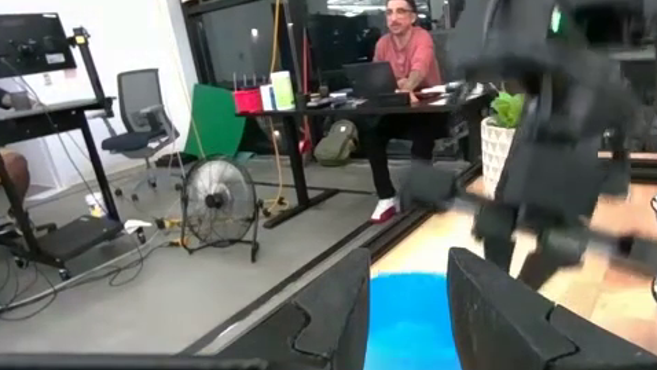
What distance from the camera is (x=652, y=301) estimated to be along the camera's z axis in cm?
37.5

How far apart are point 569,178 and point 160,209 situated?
3.622 m

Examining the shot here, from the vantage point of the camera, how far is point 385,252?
0.562 meters

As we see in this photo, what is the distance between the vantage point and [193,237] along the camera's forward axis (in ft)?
9.456

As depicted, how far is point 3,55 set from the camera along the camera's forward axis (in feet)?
9.040

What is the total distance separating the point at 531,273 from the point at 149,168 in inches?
159.19

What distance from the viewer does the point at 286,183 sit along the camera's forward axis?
3.625 meters

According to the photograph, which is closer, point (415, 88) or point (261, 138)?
point (415, 88)

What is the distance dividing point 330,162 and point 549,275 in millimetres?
3338

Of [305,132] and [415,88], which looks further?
[305,132]

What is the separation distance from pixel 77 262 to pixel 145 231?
462mm

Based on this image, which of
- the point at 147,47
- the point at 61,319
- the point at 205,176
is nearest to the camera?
the point at 61,319

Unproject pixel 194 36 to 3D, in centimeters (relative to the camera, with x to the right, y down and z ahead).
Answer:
(-130.6, -146.0, 453.3)

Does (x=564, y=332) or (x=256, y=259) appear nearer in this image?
(x=564, y=332)

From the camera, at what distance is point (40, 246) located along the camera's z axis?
282.3 centimetres

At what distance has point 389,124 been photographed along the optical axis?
7.681 feet

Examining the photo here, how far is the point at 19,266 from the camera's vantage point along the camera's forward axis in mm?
2943

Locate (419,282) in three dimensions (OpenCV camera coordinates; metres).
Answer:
(0.074, 0.079, 0.353)

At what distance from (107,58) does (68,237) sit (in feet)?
6.074

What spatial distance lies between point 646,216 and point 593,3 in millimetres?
395

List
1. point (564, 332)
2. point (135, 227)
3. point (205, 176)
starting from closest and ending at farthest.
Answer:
1. point (564, 332)
2. point (205, 176)
3. point (135, 227)

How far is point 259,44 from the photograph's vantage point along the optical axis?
406.2cm

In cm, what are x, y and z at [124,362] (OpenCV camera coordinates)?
(-1.6, 1.4, 3.6)
